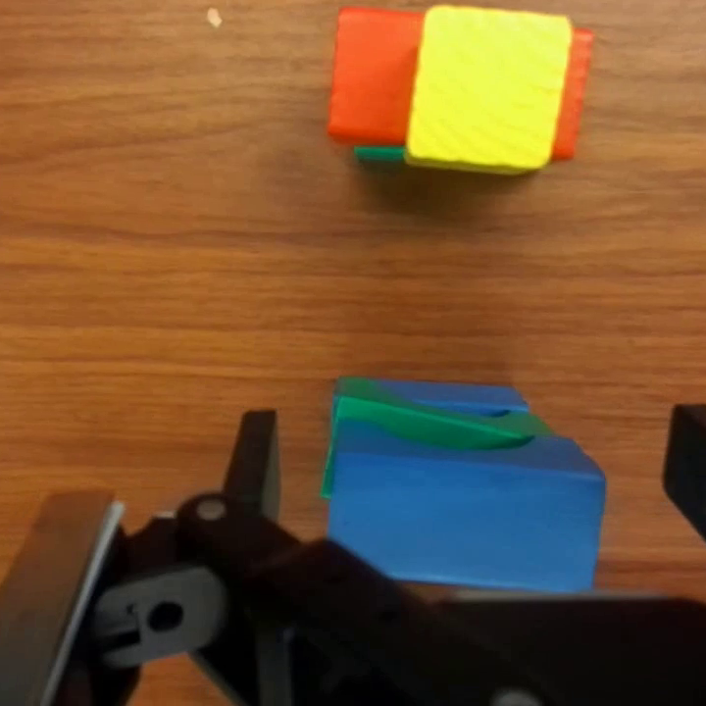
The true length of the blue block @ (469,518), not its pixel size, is 0.057 m.
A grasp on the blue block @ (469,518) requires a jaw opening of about 0.028 m.
